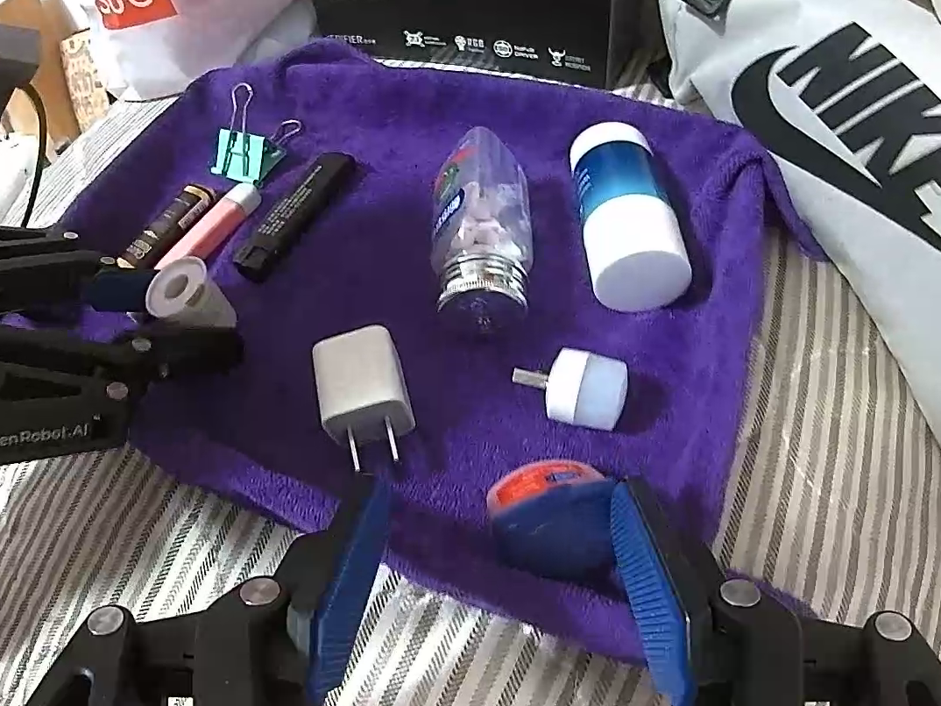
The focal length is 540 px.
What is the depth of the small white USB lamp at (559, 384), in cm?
17.1
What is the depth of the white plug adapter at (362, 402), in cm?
17.2
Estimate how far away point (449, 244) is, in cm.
18.4
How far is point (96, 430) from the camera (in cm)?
11.8
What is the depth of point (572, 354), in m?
0.166
